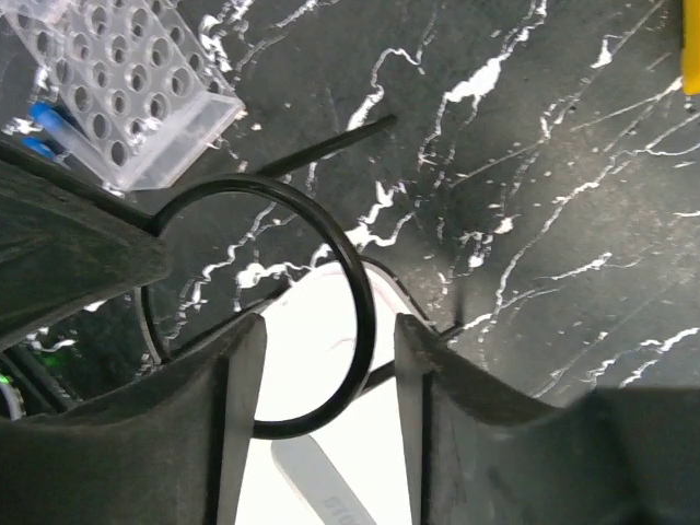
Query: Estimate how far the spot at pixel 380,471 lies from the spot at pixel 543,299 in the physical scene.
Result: 13.1 cm
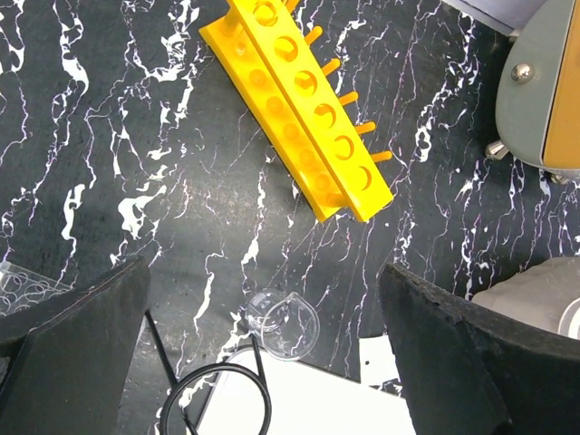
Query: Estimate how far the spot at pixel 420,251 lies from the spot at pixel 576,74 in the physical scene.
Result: 24.4 cm
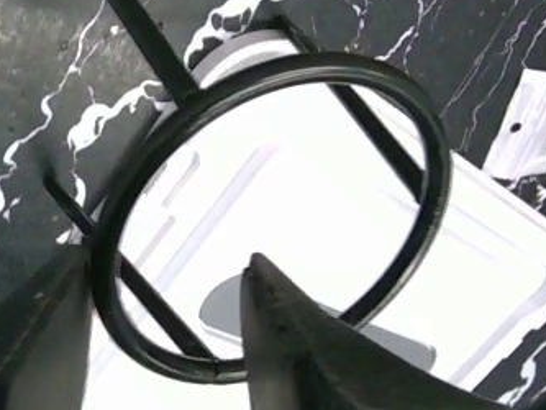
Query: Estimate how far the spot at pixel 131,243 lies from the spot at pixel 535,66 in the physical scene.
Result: 20.4 cm
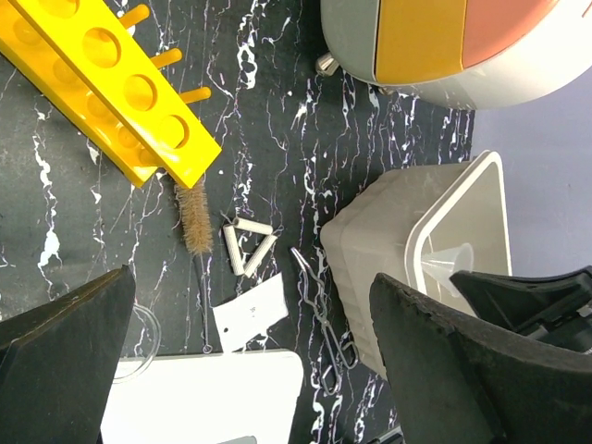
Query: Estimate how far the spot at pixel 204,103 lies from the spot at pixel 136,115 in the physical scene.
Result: 14.3 cm
